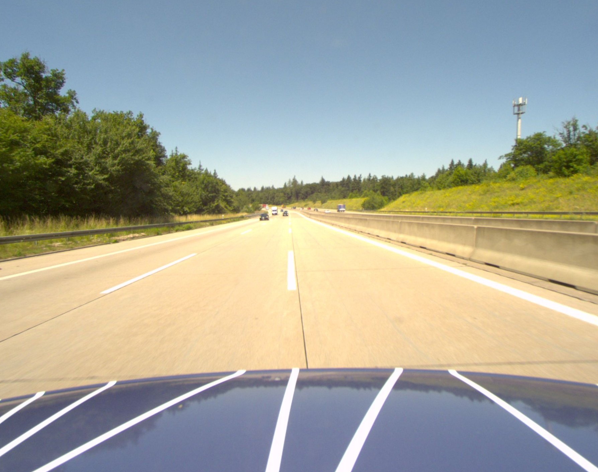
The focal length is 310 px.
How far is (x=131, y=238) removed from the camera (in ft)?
67.8

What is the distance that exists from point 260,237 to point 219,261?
34.7 ft

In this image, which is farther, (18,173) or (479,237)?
(18,173)

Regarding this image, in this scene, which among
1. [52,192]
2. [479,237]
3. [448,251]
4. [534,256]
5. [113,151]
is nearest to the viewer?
[534,256]

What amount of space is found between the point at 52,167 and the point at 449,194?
217 feet

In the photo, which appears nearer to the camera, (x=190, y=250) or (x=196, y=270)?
(x=196, y=270)

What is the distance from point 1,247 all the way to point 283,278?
40.4 ft

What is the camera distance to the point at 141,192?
2959 cm

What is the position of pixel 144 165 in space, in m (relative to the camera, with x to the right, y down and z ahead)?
(-14.32, -6.57, 27.81)

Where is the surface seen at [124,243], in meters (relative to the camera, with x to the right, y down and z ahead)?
(-11.06, 0.40, 19.36)

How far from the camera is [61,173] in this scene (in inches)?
781

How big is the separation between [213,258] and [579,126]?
7661 cm

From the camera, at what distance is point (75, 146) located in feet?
72.0

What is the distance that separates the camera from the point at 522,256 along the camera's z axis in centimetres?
709

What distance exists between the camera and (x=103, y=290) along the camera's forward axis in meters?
7.03

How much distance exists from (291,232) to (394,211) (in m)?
54.9

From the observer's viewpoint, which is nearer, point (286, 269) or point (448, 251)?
point (286, 269)

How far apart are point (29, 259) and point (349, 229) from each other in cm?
2080

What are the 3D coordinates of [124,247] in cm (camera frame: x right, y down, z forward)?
(-936, 60, 1635)

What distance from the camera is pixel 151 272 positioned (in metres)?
9.03

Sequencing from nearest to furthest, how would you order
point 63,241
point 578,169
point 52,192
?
point 63,241, point 52,192, point 578,169

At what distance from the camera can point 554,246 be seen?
6.20m

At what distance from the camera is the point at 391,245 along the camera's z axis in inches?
549
